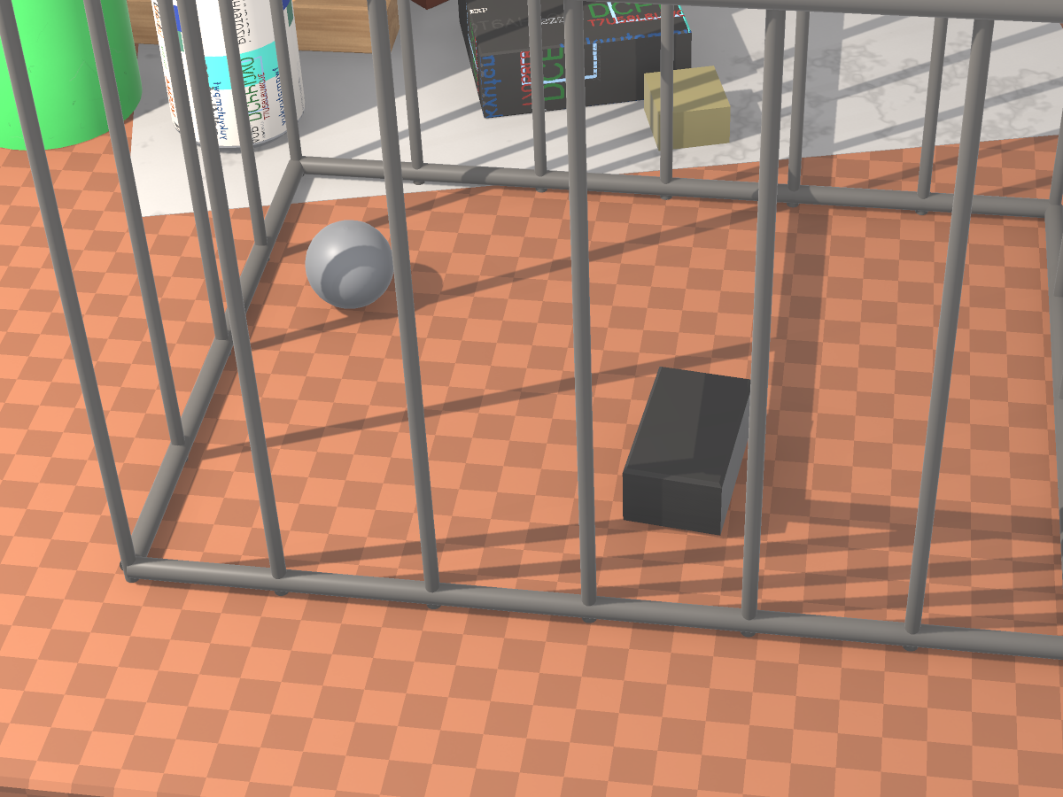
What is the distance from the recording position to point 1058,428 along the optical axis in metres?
0.679

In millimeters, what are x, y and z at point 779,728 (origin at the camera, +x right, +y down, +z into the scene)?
(70, 93, 598)

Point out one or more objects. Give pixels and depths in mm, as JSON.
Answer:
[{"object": "ball", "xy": [349, 264], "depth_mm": 729}]

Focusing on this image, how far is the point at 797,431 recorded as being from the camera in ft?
2.273

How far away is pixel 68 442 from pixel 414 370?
17.6 centimetres

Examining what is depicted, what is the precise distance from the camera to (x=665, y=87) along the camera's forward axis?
0.761 meters

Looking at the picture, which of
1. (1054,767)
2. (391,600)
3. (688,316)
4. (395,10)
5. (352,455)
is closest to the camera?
(1054,767)

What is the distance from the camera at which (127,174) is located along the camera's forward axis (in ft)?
2.025

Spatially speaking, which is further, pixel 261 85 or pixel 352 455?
pixel 261 85

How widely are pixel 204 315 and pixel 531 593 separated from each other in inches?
7.45

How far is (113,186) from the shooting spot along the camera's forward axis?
0.814m

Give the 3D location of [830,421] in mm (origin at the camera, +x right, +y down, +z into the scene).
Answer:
(98, 8, 696)

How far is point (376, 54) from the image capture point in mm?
511

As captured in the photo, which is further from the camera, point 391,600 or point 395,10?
point 395,10

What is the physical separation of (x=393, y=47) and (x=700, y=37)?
0.420 ft

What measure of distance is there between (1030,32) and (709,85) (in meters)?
0.150

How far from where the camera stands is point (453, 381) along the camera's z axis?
719mm

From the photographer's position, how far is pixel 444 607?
0.638 metres
